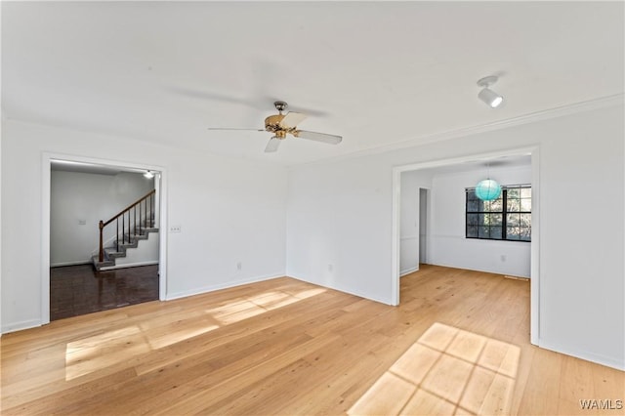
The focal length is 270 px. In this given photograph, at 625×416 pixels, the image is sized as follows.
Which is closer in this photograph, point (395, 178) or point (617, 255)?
point (617, 255)

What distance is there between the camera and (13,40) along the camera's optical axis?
5.38ft

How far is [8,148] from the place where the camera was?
3.09 m

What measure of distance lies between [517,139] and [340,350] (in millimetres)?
2953

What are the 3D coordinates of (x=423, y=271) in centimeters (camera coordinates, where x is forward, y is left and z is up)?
(625, -256, -148)

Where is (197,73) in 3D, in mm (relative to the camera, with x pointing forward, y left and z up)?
(2027, 859, 1005)

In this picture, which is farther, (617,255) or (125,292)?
(125,292)

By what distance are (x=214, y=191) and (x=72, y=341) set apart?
2.69 meters

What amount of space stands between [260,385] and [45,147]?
3.73m

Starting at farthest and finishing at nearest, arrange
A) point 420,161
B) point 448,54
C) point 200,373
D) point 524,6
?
point 420,161 > point 200,373 > point 448,54 > point 524,6

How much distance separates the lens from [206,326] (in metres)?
3.29

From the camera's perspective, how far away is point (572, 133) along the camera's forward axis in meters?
2.65

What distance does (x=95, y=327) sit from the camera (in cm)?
324

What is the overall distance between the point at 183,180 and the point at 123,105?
187 centimetres

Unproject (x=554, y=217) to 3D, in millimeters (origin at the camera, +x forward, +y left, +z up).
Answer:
(2734, -2439, -94)

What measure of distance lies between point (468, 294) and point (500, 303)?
0.50 meters

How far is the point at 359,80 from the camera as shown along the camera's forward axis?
2125mm

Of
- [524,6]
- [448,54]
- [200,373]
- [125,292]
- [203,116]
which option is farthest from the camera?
[125,292]

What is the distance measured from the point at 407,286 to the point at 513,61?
4072 millimetres

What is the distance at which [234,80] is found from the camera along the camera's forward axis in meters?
2.11

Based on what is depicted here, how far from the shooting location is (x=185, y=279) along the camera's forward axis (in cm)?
443

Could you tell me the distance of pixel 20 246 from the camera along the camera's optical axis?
3.16 meters
